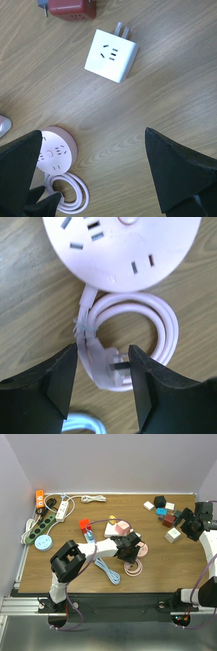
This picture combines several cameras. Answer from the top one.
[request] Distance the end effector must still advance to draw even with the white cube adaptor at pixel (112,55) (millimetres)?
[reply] About 136 mm
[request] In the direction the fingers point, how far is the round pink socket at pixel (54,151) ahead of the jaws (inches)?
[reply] About 3.3 in
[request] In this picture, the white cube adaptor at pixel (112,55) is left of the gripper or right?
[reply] Right
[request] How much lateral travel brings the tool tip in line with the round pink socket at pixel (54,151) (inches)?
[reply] 3.2 in left
